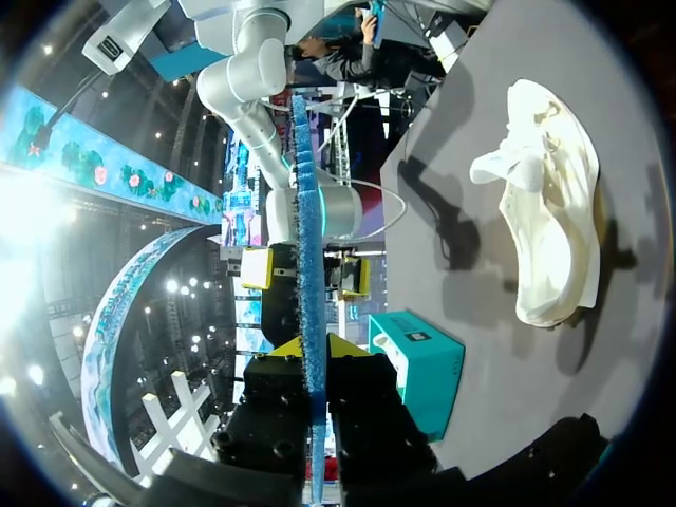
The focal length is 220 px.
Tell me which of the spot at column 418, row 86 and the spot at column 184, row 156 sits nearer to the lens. the spot at column 418, row 86
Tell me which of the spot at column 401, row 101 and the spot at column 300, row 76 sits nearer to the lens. the spot at column 401, row 101
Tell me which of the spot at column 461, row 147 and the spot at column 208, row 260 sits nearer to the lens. the spot at column 461, row 147
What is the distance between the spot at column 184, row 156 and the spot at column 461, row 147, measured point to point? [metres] 5.97 m
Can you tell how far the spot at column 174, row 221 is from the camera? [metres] 4.45 m
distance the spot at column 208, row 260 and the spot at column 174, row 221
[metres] 1.88 m
